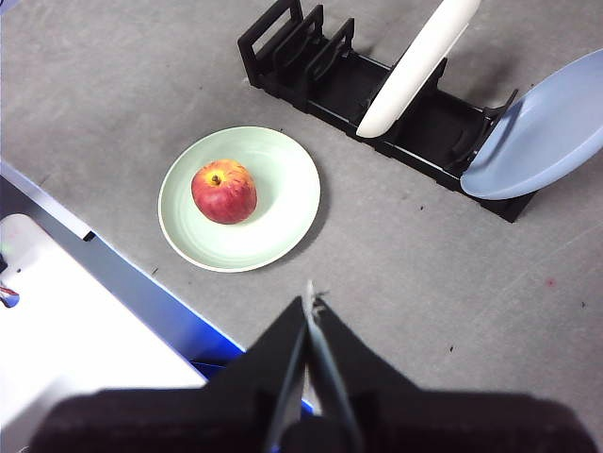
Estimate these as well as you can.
Answer false or true: the apple at [223, 190] would be the longer one if set beside the plate at [274, 204]. Answer in JSON. -> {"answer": "false"}
If a sorter got both items wrong, which would it have put in the 'small' bin: the plate at [274, 204] or the apple at [223, 190]? Answer in JSON. -> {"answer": "the plate"}
